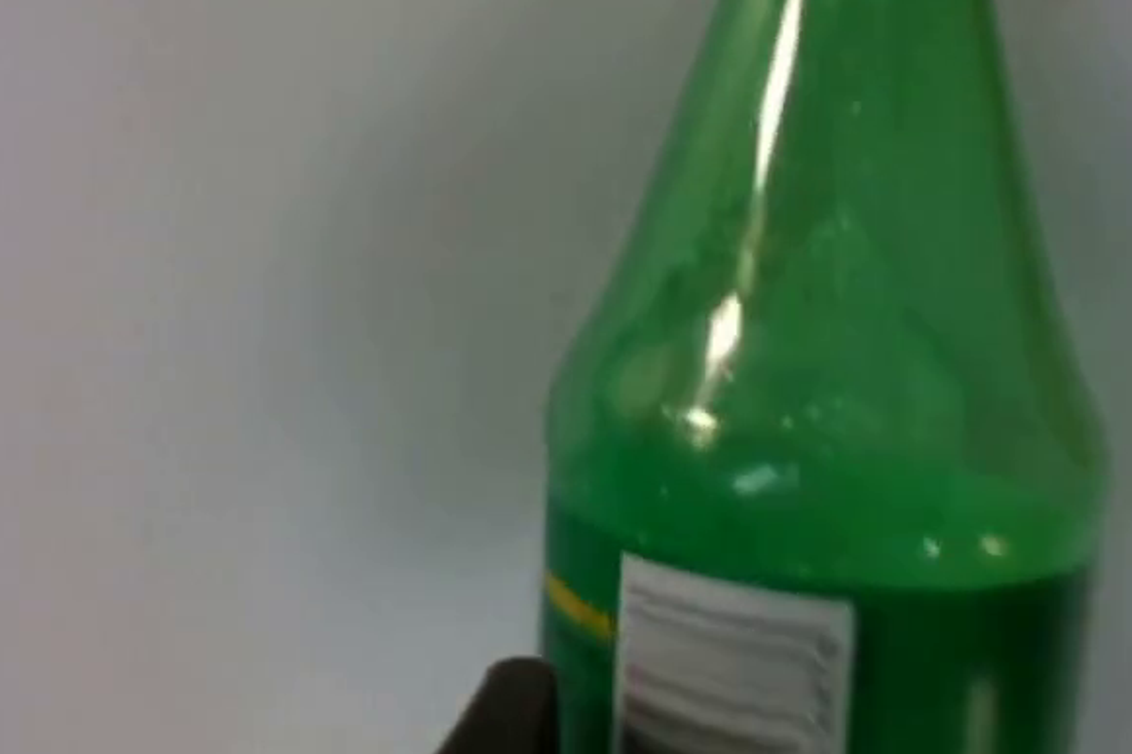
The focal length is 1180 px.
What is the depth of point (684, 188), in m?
0.15
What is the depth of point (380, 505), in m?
0.17
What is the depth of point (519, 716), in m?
0.10
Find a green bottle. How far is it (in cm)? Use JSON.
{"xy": [827, 684], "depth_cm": 11.0}
